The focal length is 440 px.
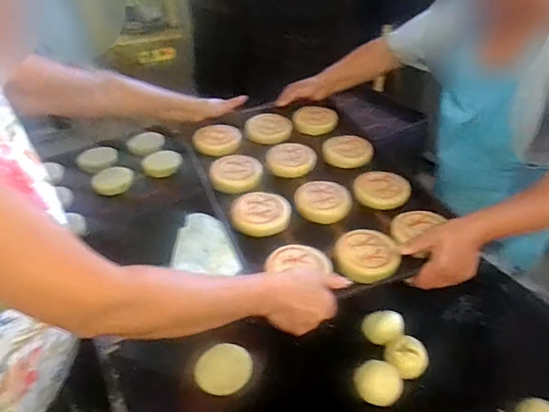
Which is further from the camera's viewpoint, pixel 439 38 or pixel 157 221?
pixel 157 221

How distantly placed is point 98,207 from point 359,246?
27.07 inches

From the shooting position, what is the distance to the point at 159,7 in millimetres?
2487

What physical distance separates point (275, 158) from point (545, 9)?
56.5 centimetres

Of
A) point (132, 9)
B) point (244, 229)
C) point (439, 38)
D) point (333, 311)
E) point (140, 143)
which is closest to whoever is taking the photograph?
point (333, 311)

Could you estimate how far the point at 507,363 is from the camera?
1.065 m

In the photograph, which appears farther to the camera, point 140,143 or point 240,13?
point 240,13

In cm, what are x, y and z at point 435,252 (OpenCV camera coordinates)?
(24.6, 7.1, 66.7)

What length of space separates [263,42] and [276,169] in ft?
6.259

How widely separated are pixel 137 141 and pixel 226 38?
5.678ft

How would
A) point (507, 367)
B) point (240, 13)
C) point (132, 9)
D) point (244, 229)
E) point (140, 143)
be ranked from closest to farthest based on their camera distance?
point (244, 229) → point (507, 367) → point (140, 143) → point (132, 9) → point (240, 13)

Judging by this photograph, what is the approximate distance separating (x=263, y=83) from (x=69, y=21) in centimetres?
107.8

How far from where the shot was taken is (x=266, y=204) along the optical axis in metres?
0.796

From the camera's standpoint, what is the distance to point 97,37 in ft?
7.484

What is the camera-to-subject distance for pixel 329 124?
1061 mm

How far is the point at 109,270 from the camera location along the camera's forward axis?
449 mm

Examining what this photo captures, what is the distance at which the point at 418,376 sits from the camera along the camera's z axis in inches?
30.80

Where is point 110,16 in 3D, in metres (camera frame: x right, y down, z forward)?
(-0.844, -0.973, 2.240)

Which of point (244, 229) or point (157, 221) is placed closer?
point (244, 229)

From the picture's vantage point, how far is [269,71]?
2621 mm

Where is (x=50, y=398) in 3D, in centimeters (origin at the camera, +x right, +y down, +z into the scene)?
(-35.1, 30.2, 68.3)

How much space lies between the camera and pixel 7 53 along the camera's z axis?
64.6 cm

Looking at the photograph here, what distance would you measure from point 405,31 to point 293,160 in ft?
1.420
